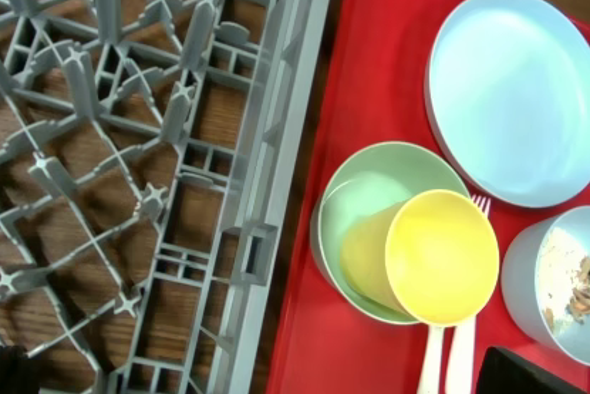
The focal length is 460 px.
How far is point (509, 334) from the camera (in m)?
0.372
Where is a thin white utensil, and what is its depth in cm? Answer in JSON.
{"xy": [458, 384], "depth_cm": 34.5}
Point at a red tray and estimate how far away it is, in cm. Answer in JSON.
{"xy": [347, 357], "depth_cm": 33.2}
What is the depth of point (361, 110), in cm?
35.7
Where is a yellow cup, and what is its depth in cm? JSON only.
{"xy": [420, 258], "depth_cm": 32.0}
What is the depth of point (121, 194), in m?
0.302
